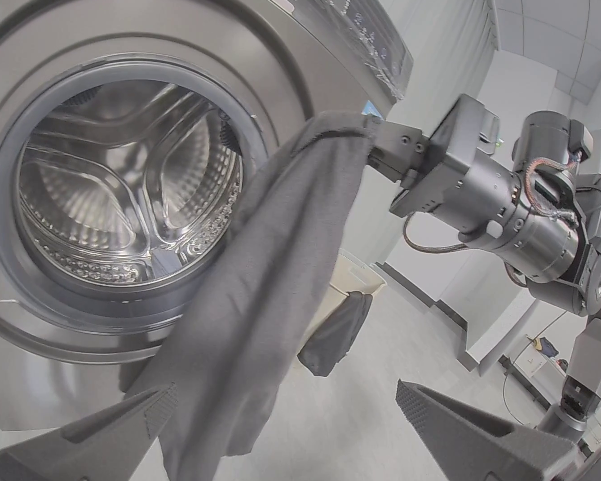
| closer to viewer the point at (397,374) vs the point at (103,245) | point at (103,245) |
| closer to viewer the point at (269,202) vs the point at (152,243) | point at (269,202) |
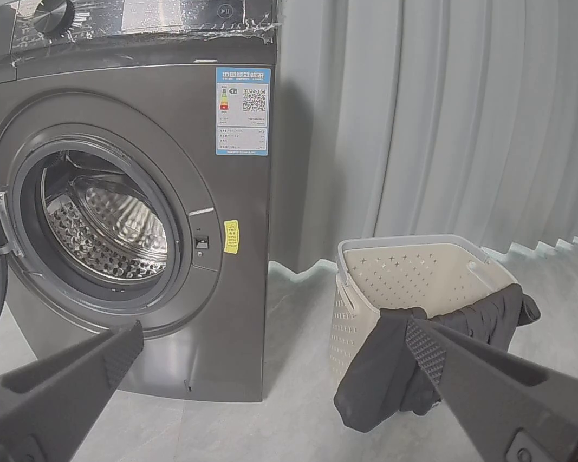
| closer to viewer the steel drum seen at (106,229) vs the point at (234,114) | point at (234,114) |
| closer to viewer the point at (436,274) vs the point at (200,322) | point at (200,322) |
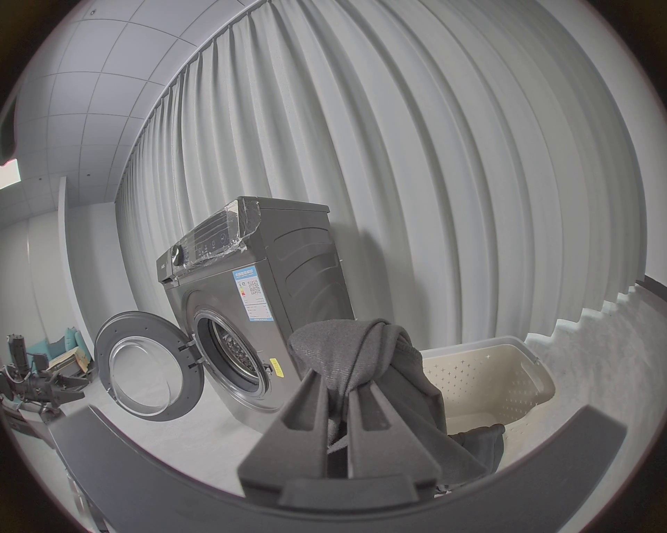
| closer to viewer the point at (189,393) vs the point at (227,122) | point at (189,393) |
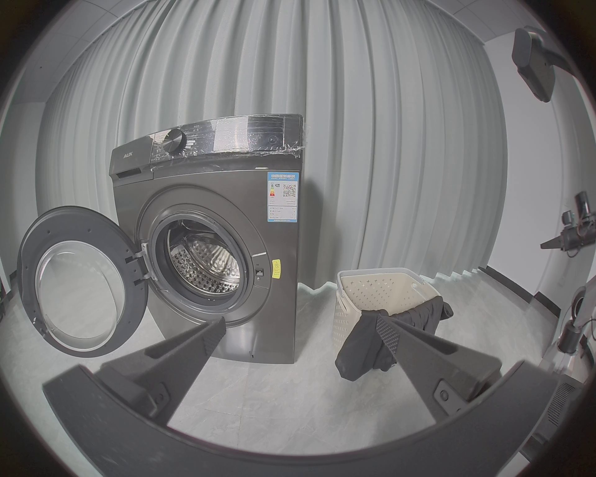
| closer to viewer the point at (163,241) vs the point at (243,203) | point at (243,203) |
